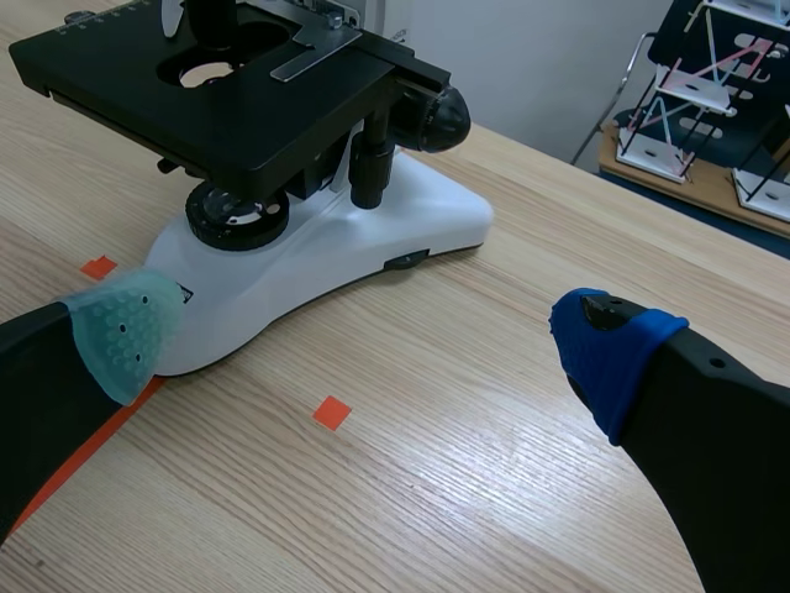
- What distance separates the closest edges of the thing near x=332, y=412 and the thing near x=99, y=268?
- About 19.7 cm.
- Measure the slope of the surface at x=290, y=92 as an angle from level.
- About 1 degree.
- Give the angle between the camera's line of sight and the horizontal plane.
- About 52 degrees.
